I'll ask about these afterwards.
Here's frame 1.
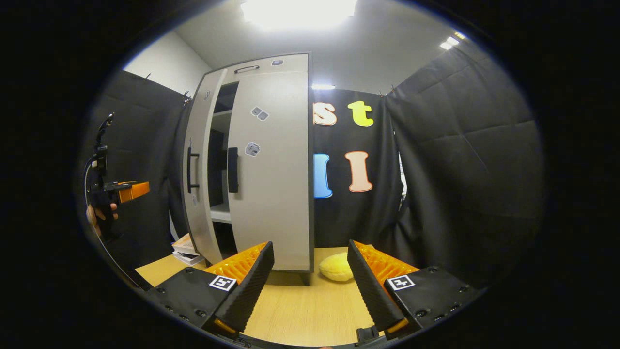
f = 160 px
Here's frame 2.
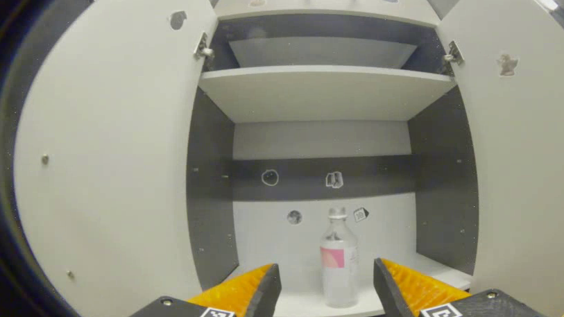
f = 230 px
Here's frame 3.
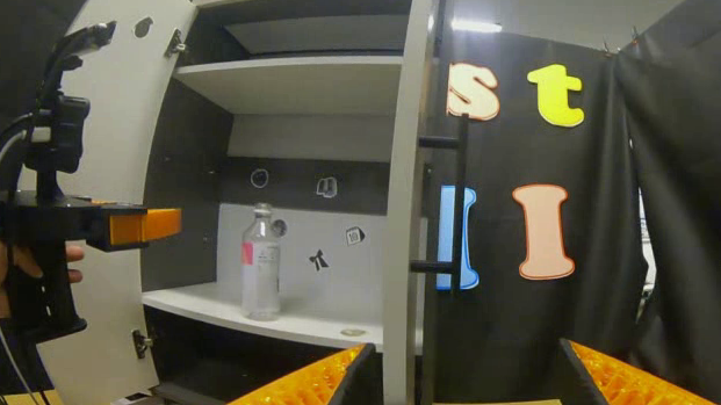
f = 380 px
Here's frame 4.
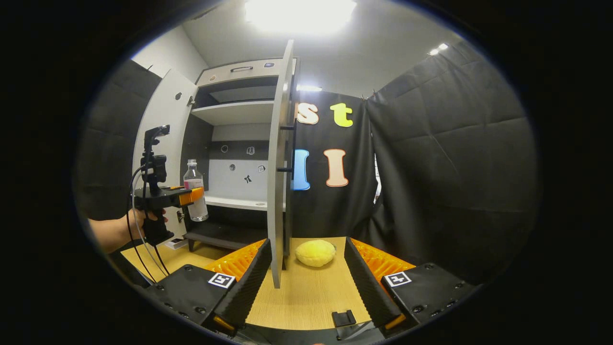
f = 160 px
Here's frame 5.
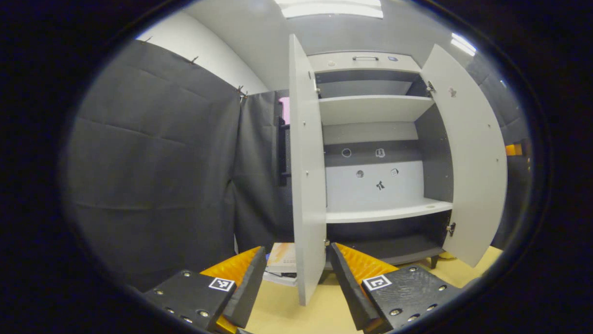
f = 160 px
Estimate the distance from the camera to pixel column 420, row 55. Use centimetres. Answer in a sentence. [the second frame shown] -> That's 42.1 centimeters.
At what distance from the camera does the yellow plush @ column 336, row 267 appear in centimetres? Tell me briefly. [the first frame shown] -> 34.0 centimeters.
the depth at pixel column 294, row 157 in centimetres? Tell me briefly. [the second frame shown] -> Close to 57.0 centimeters.
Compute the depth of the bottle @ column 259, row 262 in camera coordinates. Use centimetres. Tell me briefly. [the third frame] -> Somewhere near 35.3 centimeters.
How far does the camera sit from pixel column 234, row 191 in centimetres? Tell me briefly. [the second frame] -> Looks like 56.1 centimeters.
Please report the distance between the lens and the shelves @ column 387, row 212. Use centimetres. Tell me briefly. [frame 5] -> Approximately 47.6 centimeters.
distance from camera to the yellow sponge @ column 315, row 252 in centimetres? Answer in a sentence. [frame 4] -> That's 36.0 centimeters.
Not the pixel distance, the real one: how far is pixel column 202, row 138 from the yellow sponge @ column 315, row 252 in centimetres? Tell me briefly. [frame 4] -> About 49.0 centimeters apart.
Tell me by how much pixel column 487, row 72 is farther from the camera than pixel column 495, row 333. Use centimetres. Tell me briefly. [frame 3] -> Something like 10.4 centimeters.
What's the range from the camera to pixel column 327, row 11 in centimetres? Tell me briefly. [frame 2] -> 36.0 centimeters.
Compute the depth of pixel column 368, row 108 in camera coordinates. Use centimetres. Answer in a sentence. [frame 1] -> It's about 61.5 centimeters away.
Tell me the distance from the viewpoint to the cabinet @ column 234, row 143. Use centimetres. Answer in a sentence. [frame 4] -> I'd estimate 42.7 centimeters.
